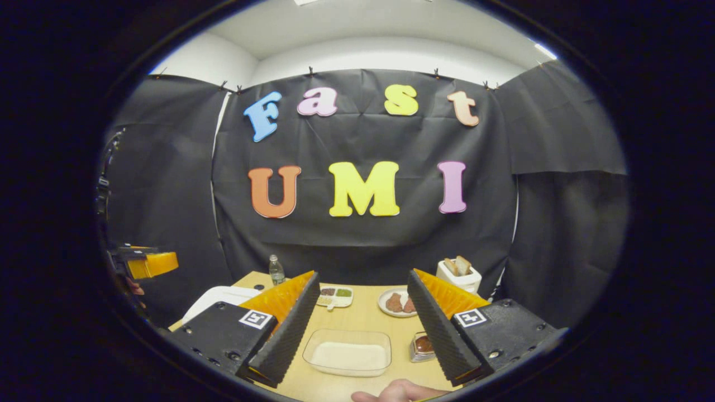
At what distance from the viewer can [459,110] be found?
2.721ft

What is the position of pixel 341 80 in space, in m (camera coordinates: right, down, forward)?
(-0.117, -0.876, 0.848)

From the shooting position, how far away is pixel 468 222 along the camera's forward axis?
2.811 feet

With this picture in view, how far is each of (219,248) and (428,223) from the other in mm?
1227

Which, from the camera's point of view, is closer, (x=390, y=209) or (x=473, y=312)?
(x=473, y=312)

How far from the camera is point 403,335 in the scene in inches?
16.35

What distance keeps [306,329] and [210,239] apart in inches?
30.90

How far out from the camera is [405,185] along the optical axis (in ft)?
2.914

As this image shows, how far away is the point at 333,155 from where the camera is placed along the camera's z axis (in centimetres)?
88.4

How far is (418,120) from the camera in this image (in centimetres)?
86.6

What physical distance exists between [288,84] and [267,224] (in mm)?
1004

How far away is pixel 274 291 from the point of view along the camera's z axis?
0.327ft

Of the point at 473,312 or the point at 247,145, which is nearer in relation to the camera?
the point at 473,312

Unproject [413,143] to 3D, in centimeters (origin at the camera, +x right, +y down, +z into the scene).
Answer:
(28.8, -37.6, 87.9)

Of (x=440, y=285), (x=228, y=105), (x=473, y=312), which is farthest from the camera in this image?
(x=228, y=105)

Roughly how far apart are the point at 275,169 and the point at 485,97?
147.2cm

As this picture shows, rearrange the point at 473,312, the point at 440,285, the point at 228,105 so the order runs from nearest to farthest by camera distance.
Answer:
the point at 473,312 → the point at 440,285 → the point at 228,105

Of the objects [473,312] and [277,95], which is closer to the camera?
[473,312]

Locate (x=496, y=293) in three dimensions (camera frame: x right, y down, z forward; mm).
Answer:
(955, 703, 816)

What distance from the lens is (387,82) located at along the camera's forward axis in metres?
0.853

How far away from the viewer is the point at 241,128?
791 millimetres

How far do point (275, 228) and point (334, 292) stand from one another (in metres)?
0.487

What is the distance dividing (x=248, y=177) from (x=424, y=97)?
1.155 metres
